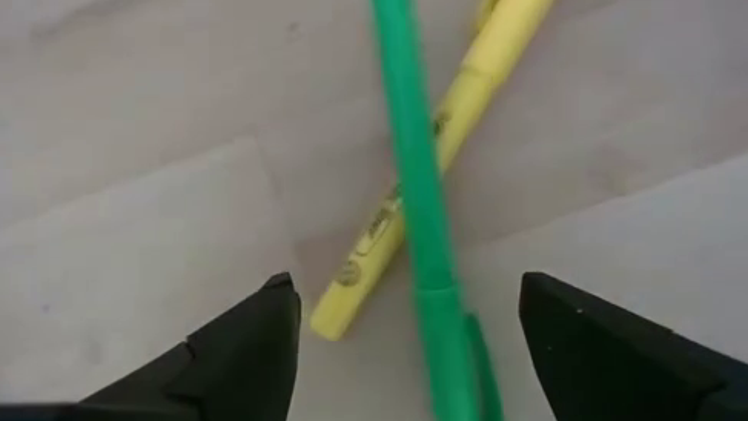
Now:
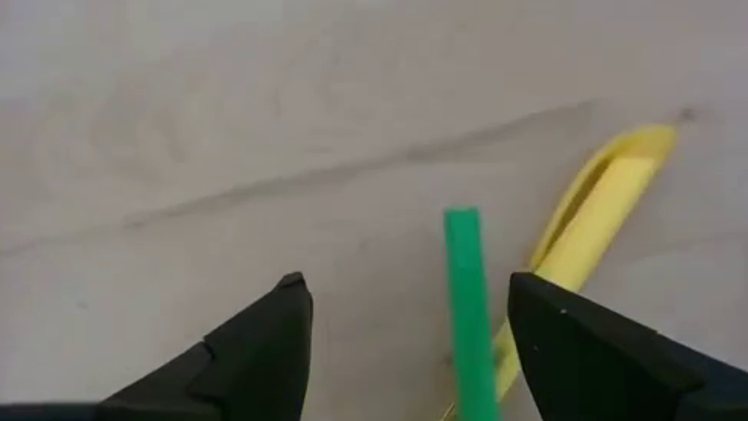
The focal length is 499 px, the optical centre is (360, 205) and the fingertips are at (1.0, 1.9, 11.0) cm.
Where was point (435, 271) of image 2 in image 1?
[370, 46]
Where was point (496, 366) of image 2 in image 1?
[436, 134]
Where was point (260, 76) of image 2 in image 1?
out of view
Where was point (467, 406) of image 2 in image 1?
[409, 185]
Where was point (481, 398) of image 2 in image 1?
[423, 168]
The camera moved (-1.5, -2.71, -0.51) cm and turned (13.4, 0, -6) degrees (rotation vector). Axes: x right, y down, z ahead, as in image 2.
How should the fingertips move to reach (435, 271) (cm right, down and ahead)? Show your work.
In image 1: (370, 46)
Lens distortion: small
With the camera's turn undone = (370, 46) rotated by (-13.4, 0, 6) degrees = (379, 169)
Parallax in y = 169 - 271 = -102 px
Pixels from centre = 169 - 205 = -36 px
Depth = (focal length * move down - pixels from centre * move ahead) / parallax = (499 * (-2.71) - (-36) * (-0.51)) / (-102) = (-1352.29 - 18.36) / (-102) = -1370.65 / (-102) = 13.4 cm
Right of the camera = (x - centre x) * depth / focal length = (435 - 360) * 13.4 / 499 = 2.0 cm
Down from the camera = (y - centre y) * depth / focal length = (271 - 205) * 13.4 / 499 = 1.8 cm
From the fingertips = (right, down, depth) - fingertips = (2.0, 1.8, 13.4) - (1.0, 1.9, 11.0) = (1.0, -0.1, 2.4) cm
Between the fingers? no
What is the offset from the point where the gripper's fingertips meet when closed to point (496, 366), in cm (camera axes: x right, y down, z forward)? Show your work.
In image 1: (436, 134)
Lens distortion: small
With the camera's turn undone = (436, 134) rotated by (-13.4, 0, 6) degrees = (437, 259)
Parallax in y = 259 - 366 = -107 px
Pixels from centre = 259 - 205 = 54 px
Depth = (focal length * move down - pixels from centre * move ahead) / parallax = (499 * (-2.71) - 54 * (-0.51)) / (-107) = (-1352.29 - (-27.54)) / (-107) = -1324.75 / (-107) = 12.4 cm
Right of the camera = (x - centre x) * depth / focal length = (496 - 360) * 12.4 / 499 = 3.4 cm
Down from the camera = (y - centre y) * depth / focal length = (366 - 205) * 12.4 / 499 = 4.0 cm
From the fingertips = (right, down, depth) - fingertips = (3.4, 4.0, 12.4) - (1.0, 1.9, 11.0) = (2.4, 2.1, 1.4) cm
Between the fingers? no
